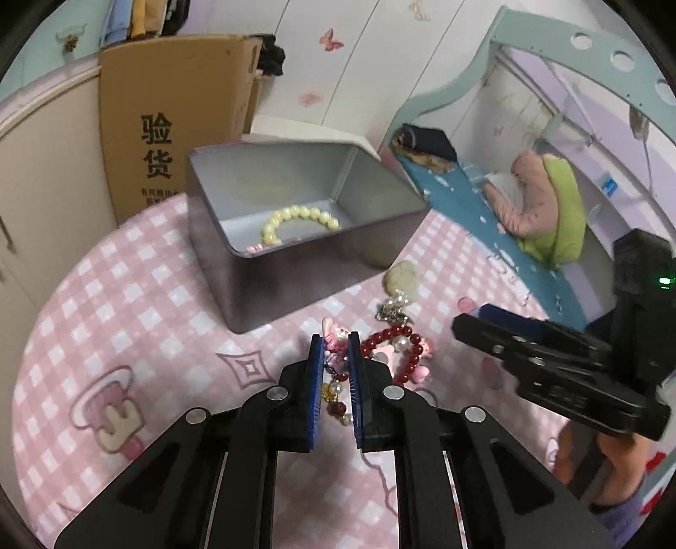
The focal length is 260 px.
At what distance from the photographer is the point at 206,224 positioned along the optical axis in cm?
11.3

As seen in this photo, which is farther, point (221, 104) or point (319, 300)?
point (221, 104)

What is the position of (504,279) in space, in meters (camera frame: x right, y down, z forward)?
(0.223, -0.003, 0.288)

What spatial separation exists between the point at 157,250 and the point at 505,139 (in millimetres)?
2075

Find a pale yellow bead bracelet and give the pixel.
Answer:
[295, 220]

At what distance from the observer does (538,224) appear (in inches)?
40.63

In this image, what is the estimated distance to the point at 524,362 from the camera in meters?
0.100

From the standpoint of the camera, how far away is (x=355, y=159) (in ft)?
0.699

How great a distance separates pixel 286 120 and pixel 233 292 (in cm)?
137.5

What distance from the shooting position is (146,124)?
492 millimetres

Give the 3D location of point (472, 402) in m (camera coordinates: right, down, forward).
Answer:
(0.107, 0.093, 0.165)

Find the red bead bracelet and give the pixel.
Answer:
[397, 346]

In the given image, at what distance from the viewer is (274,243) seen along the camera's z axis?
18.8 centimetres

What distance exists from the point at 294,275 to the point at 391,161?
1369 mm

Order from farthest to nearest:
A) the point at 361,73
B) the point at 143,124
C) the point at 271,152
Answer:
the point at 361,73
the point at 143,124
the point at 271,152

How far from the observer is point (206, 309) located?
0.480 feet

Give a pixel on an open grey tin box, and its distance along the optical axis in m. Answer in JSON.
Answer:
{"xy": [295, 270], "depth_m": 0.126}

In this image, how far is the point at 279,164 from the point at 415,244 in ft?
0.507

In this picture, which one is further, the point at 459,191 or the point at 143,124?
the point at 459,191

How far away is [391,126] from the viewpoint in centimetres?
129.6
